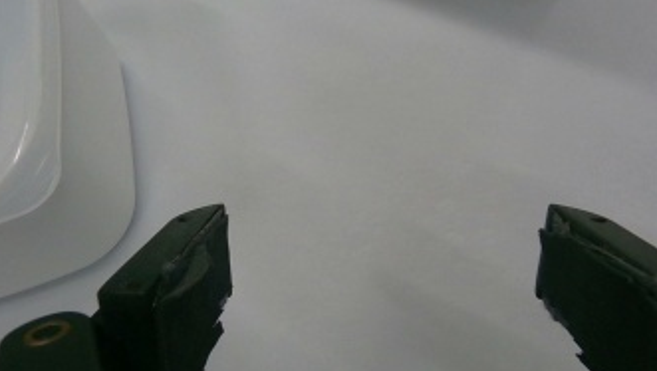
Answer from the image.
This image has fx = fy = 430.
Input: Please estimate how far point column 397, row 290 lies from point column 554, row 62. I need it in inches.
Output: Approx. 4.8 in
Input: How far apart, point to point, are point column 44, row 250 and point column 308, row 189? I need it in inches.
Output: Approx. 3.6 in
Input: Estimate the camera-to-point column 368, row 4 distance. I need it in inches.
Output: Approx. 8.2 in
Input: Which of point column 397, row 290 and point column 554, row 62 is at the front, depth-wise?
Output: Point column 397, row 290
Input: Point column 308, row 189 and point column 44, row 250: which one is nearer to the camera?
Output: Point column 44, row 250
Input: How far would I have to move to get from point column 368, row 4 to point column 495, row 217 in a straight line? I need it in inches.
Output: Approx. 4.6 in
